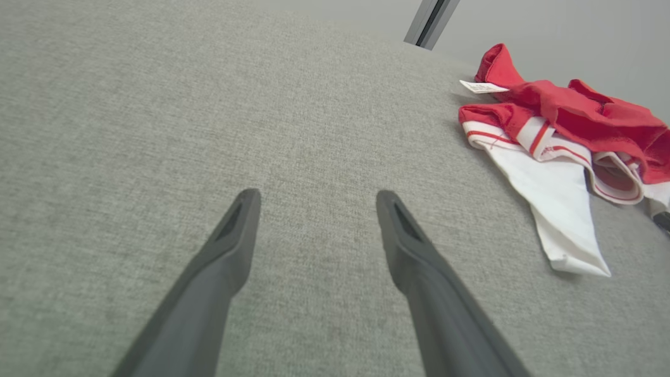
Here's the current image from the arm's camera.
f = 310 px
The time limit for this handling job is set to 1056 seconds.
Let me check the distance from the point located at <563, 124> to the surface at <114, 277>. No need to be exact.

270 mm

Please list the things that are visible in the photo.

The photo shows two dark gripper fingers, a grey textured surface, some crumpled red and white fabric with a tag, a pale wall and part of a metallic strip.

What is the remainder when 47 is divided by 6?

The remainder is 5.

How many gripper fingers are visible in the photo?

Two gripper fingers.

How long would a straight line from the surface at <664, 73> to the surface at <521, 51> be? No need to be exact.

352 mm

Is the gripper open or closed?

It is open.

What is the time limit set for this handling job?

The time limit is 1056 seconds.

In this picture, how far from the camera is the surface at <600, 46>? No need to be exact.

654 mm

